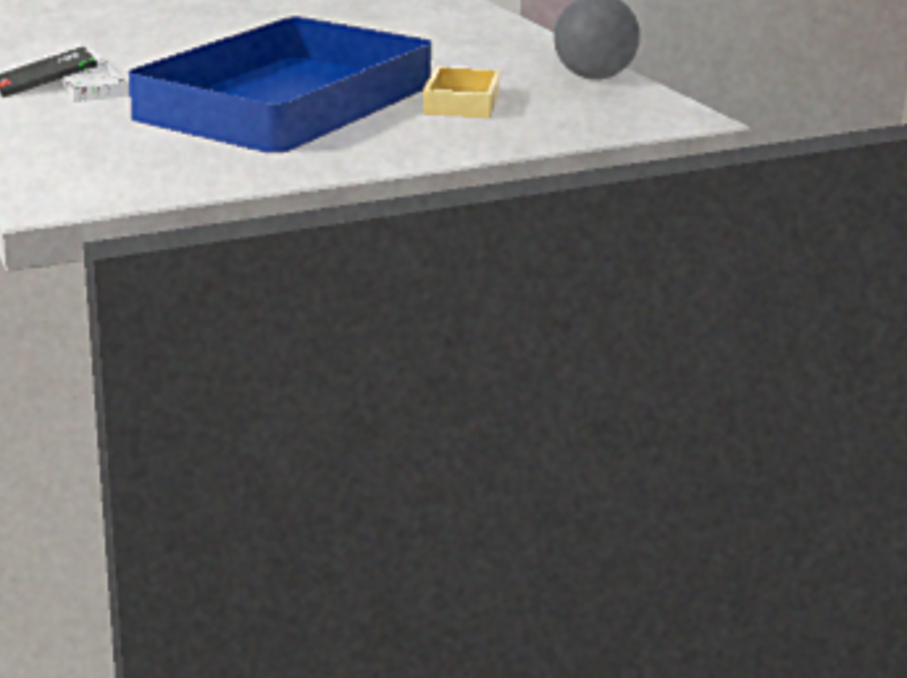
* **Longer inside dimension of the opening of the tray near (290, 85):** 220 mm
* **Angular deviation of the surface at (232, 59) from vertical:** 1°
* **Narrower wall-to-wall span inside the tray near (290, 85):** 149 mm
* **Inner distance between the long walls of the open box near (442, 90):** 47 mm
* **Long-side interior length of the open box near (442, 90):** 67 mm
